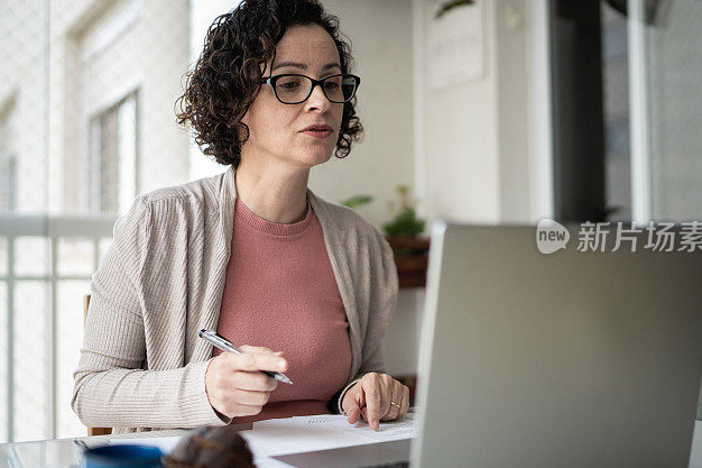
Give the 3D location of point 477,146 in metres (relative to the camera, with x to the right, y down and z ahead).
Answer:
(0.48, -0.33, 2.92)

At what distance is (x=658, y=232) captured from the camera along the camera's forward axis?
0.74 metres

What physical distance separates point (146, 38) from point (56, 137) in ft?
2.76

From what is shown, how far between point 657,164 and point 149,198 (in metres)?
1.91

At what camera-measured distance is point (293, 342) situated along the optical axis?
52.1 inches

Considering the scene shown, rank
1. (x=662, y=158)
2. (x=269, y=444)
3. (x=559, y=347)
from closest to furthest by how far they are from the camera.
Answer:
(x=559, y=347)
(x=269, y=444)
(x=662, y=158)

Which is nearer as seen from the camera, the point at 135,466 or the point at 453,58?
the point at 135,466

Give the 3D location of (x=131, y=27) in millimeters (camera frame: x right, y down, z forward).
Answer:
(-963, -906, 3330)

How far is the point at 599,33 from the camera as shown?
108 inches

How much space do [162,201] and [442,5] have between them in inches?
81.3

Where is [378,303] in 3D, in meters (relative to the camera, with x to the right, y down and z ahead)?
(0.05, 0.14, 1.53)

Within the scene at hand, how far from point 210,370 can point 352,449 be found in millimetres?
234

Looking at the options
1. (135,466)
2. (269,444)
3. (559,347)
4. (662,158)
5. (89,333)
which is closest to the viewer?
(135,466)

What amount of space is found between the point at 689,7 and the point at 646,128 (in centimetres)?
41

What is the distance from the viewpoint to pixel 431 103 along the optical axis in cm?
313

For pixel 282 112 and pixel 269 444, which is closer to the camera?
pixel 269 444

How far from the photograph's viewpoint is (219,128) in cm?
149

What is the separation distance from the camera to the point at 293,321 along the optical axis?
1347 millimetres

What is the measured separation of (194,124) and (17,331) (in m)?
1.55

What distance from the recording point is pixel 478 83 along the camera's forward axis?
115 inches

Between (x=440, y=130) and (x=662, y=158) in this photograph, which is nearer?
(x=662, y=158)

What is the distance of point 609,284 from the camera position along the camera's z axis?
2.31 ft

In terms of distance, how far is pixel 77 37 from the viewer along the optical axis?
3.54 metres
